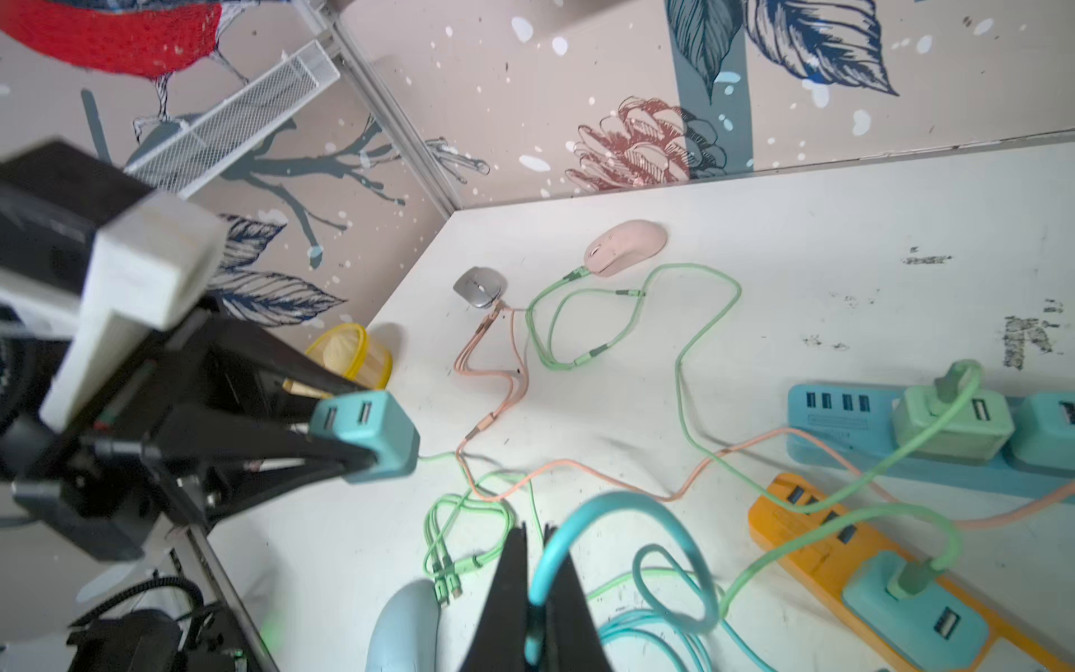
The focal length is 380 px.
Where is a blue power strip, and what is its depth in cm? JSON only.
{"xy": [845, 416], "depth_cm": 27.2}
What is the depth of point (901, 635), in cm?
18.1
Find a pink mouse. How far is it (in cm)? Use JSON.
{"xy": [636, 239], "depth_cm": 48.7}
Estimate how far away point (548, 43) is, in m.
0.55
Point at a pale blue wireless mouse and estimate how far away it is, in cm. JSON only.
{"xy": [405, 631], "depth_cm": 32.3}
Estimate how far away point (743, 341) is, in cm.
37.3
